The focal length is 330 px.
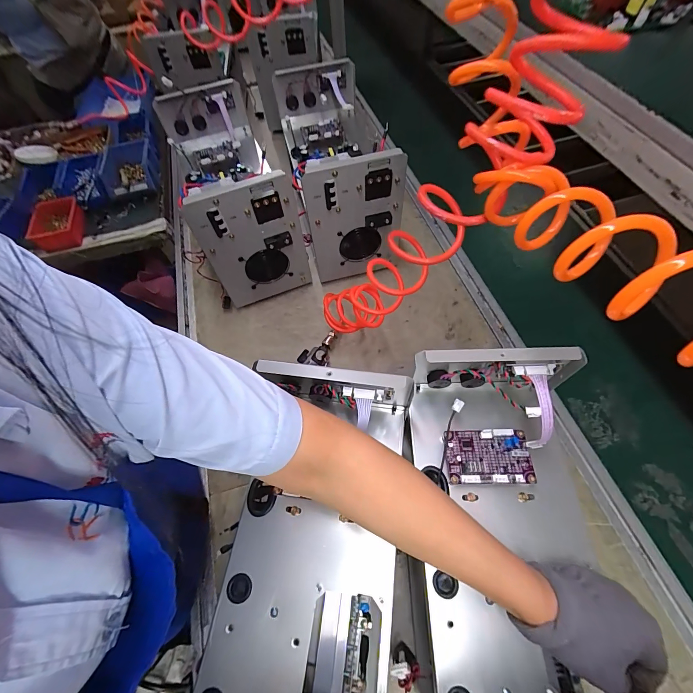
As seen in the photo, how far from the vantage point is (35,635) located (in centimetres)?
16.5

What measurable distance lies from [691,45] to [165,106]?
2.883 feet

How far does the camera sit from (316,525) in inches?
14.77

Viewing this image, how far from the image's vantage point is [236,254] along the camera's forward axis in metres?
0.612

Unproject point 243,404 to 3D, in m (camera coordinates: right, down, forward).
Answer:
(-0.071, 0.040, 0.227)

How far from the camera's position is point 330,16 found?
1.214m

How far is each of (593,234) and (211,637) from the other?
0.480 meters

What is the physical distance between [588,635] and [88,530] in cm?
36.1

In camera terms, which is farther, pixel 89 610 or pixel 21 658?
pixel 89 610

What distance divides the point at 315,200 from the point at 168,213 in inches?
22.46

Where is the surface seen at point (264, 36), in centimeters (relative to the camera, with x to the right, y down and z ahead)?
(-22.4, -84.6, 89.9)

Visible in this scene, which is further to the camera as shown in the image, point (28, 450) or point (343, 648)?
point (343, 648)

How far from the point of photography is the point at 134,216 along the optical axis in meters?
0.909

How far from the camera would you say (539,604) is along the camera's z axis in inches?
10.32

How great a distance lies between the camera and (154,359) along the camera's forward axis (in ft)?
0.661

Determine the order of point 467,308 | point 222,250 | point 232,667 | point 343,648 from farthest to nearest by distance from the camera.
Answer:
point 467,308 > point 222,250 > point 343,648 > point 232,667

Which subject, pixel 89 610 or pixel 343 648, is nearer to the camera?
pixel 89 610

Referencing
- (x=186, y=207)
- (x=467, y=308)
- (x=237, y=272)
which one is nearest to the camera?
(x=186, y=207)

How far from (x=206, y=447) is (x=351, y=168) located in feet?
1.608

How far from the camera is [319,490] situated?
26.5 centimetres

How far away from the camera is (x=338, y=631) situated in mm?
389

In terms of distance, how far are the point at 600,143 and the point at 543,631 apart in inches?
20.38

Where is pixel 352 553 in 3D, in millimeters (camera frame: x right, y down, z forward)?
(7, 226, 359)
